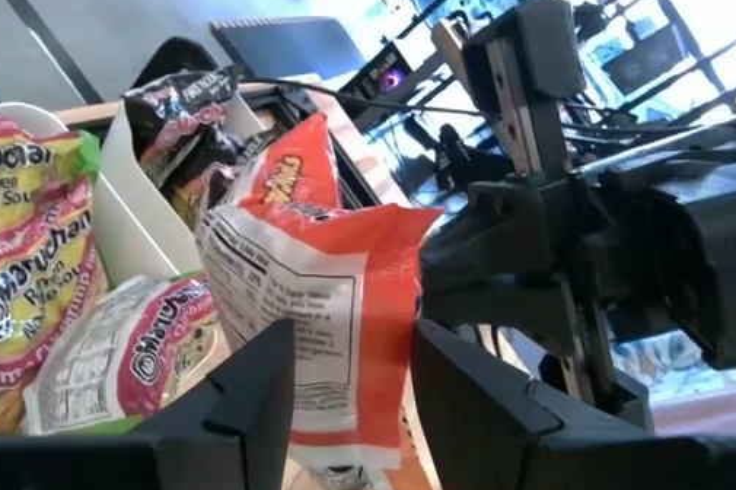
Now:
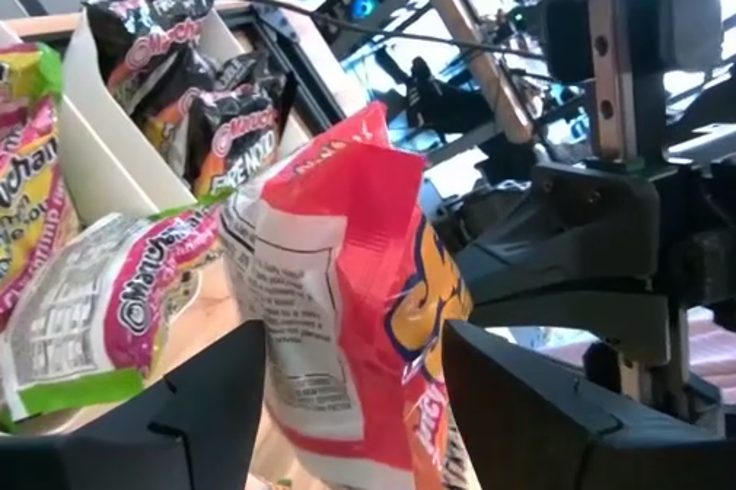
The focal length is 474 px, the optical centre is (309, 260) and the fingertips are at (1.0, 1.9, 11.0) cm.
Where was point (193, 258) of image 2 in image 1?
[205, 316]
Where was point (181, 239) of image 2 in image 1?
[193, 299]
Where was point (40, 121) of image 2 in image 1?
[76, 196]
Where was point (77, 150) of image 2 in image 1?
[110, 220]
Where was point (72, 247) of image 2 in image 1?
[99, 306]
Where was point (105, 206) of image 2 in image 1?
[132, 269]
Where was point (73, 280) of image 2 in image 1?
[95, 335]
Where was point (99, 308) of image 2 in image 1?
[115, 360]
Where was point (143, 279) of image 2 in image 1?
[156, 334]
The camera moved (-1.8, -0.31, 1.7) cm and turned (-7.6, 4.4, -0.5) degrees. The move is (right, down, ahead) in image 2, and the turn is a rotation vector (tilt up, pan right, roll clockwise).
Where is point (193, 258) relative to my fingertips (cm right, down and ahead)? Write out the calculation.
In image 1: (205, 316)
Lens distortion: small
Corrected for the turn = (205, 316) rotated by (7.6, -4.4, 0.5) degrees = (167, 252)
Disparity in x = 167 − 193 = -26 px
Pixels from centre = 167 − 309 = -142 px
Depth = (focal length × move right − pixels from centre × move ahead) ÷ disparity = (474 × (-1.8) − (-142) × 1.7) ÷ (-26) = (-853.2 − (-241.4)) ÷ (-26) = -611.8 ÷ (-26) = 23.5 cm
Right of the camera = (x − centre x) × depth ÷ focal length = (193 − 309) × 23.5 ÷ 474 = -5.8 cm
Down from the camera = (y − centre y) × depth ÷ focal length = (258 − 260) × 23.5 ÷ 474 = -0.1 cm
From the fingertips = (right, down, depth) − fingertips = (-5.8, -0.1, 23.5) − (1.0, 1.9, 11.0) = (-6.8, -2.0, 12.5) cm
If I closed now, would that point be between the fingertips? no
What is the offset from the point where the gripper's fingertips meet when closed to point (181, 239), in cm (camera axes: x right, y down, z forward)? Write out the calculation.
In image 1: (193, 299)
Lens distortion: small
Corrected for the turn = (193, 299) rotated by (7.6, -4.4, 0.5) degrees = (154, 235)
Disparity in x = 154 − 181 = -27 px
Pixels from centre = 154 − 309 = -155 px
Depth = (focal length × move right − pixels from centre × move ahead) ÷ disparity = (474 × (-1.8) − (-155) × 1.7) ÷ (-27) = (-853.2 − (-263.5)) ÷ (-27) = -589.7 ÷ (-27) = 21.8 cm
Right of the camera = (x − centre x) × depth ÷ focal length = (181 − 309) × 21.8 ÷ 474 = -5.9 cm
Down from the camera = (y − centre y) × depth ÷ focal length = (239 − 260) × 21.8 ÷ 474 = -1.0 cm
From the fingertips = (right, down, depth) − fingertips = (-5.9, -1.0, 21.8) − (1.0, 1.9, 11.0) = (-6.9, -2.9, 10.8) cm
If I closed now, would that point be between the fingertips? no
